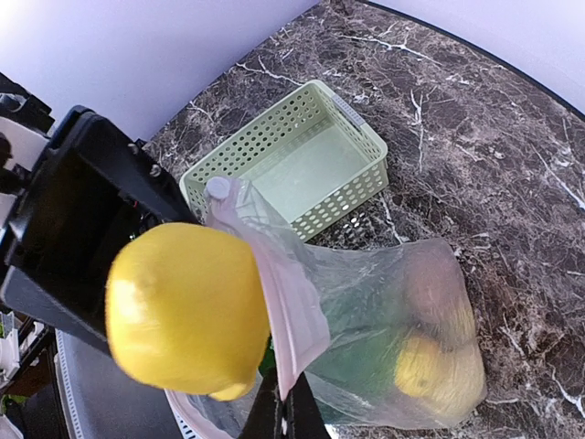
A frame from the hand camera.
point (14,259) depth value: 10.5 cm
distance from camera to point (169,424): 43.5 cm
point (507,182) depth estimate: 35.8 cm
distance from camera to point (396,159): 45.0 cm
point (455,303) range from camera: 32.8 cm
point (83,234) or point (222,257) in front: point (222,257)
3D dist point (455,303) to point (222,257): 33.7 cm
